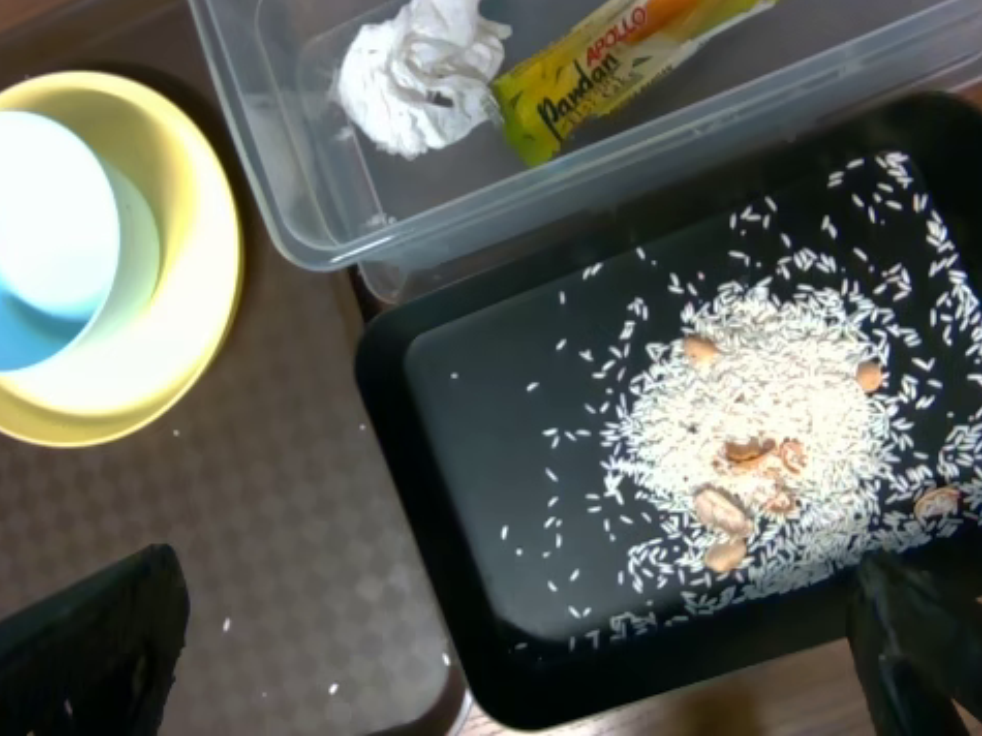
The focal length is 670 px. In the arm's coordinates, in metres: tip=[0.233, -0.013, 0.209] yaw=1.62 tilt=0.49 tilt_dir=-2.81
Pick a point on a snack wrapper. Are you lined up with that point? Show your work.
Snack wrapper: pixel (629, 67)
Where the gripper would land: (578, 455)
Error right in the picture ≈ 0.022 m
Error up in the picture ≈ 0.168 m
Picture right, in the arm's axes = (cos(yaw), sin(yaw)) = (cos(1.62), sin(1.62)) = (-0.049, 0.999)
Picture up, in the arm's axes = (-sin(yaw), cos(yaw)) = (-0.999, -0.049)
Move = error right × picture right + error up × picture up = 0.022 × (-0.049, 0.999) + 0.168 × (-0.999, -0.049) = (-0.169, 0.014) m
Target = tip + move = (0.233, -0.013) + (-0.169, 0.014) = (0.064, 0.001) m
Distance to move = √((-0.169)² + 0.014²) = 0.170 m
Lined up (within 0.02 m)? 0.170 ≥ 0.02, so no
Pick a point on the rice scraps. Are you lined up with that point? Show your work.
Rice scraps: pixel (761, 424)
Where the gripper would land: (578, 455)
Error right in the picture ≈ 0.081 m
Error up in the picture ≈ 0.015 m
Picture right, in the arm's axes = (cos(yaw), sin(yaw)) = (cos(1.62), sin(1.62)) = (-0.049, 0.999)
Picture up, in the arm's axes = (-sin(yaw), cos(yaw)) = (-0.999, -0.049)
Move = error right × picture right + error up × picture up = 0.081 × (-0.049, 0.999) + 0.015 × (-0.999, -0.049) = (-0.019, 0.080) m
Target = tip + move = (0.233, -0.013) + (-0.019, 0.080) = (0.214, 0.067) m
Distance to move = √((-0.019)² + 0.080²) = 0.082 m
Lined up (within 0.02 m)? 0.082 ≥ 0.02, so no
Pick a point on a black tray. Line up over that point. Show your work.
Black tray: pixel (472, 532)
Where the gripper would land: (578, 455)
Error right in the picture ≈ -0.050 m
Error up in the picture ≈ -0.039 m
Picture right, in the arm's axes = (cos(yaw), sin(yaw)) = (cos(1.62), sin(1.62)) = (-0.049, 0.999)
Picture up, in the arm's axes = (-sin(yaw), cos(yaw)) = (-0.999, -0.049)
Move = error right × picture right + error up × picture up = -0.050 × (-0.049, 0.999) + (-0.039) × (-0.999, -0.049) = (0.041, -0.048) m
Target = tip + move = (0.233, -0.013) + (0.041, -0.048) = (0.274, -0.061) m
Distance to move = √(0.041² + (-0.048)²) = 0.063 m
Already lined up (within 0.02 m)? 0.063 ≥ 0.02, so no
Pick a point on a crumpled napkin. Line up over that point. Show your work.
Crumpled napkin: pixel (416, 75)
Where the gripper would land: (578, 455)
Error right in the picture ≈ -0.067 m
Error up in the picture ≈ 0.162 m
Picture right, in the arm's axes = (cos(yaw), sin(yaw)) = (cos(1.62), sin(1.62)) = (-0.049, 0.999)
Picture up, in the arm's axes = (-sin(yaw), cos(yaw)) = (-0.999, -0.049)
Move = error right × picture right + error up × picture up = -0.067 × (-0.049, 0.999) + 0.162 × (-0.999, -0.049) = (-0.159, -0.075) m
Target = tip + move = (0.233, -0.013) + (-0.159, -0.075) = (0.074, -0.088) m
Distance to move = √((-0.159)² + (-0.075)²) = 0.176 m
Already lined up (within 0.02 m)? 0.176 ≥ 0.02, so no
